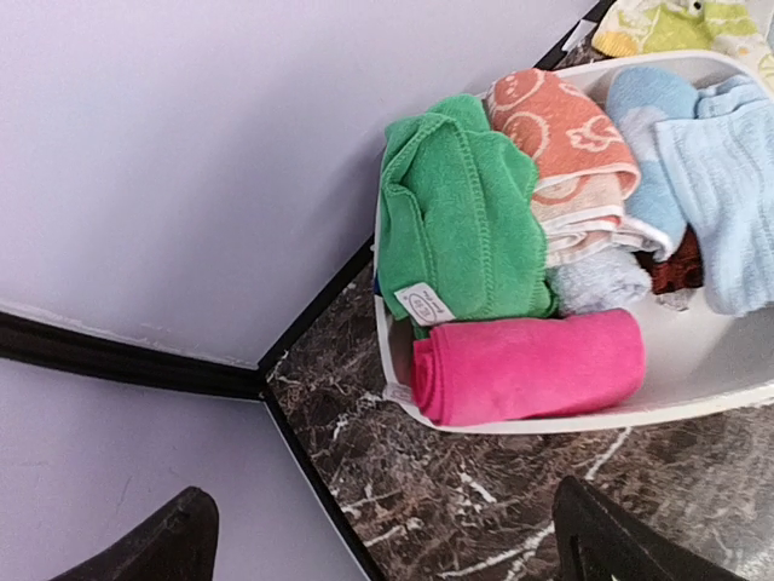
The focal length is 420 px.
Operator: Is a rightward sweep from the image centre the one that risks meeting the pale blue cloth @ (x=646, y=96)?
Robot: Yes
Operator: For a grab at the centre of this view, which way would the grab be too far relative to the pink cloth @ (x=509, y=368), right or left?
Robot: Left
